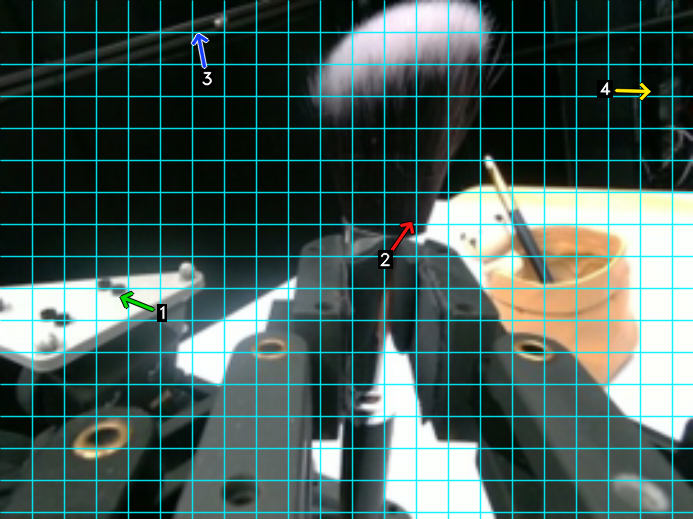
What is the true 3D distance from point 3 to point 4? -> 58.6 inches
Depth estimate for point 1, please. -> 6.2 inches
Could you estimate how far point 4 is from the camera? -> 64.1 inches
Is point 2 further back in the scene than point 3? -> no
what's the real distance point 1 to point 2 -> 4.4 inches
